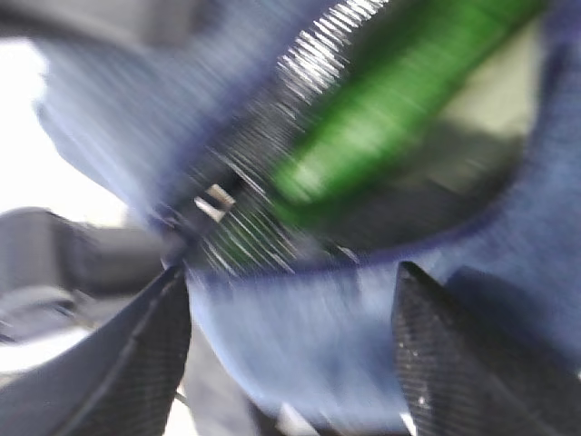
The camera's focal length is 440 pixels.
the spot at pixel (x=33, y=17) rearward offset from the spot at pixel (x=117, y=420): 57 millimetres.
the spot at pixel (x=152, y=61) rearward offset from the spot at pixel (x=176, y=273): 33 millimetres.
range to the spot at pixel (x=457, y=390): 78 millimetres.
depth reading for the spot at pixel (x=99, y=417): 65 millimetres.
depth at the spot at pixel (x=424, y=396): 95 millimetres.
3D dist the spot at pixel (x=33, y=17) to the spot at pixel (x=457, y=390): 144 millimetres.
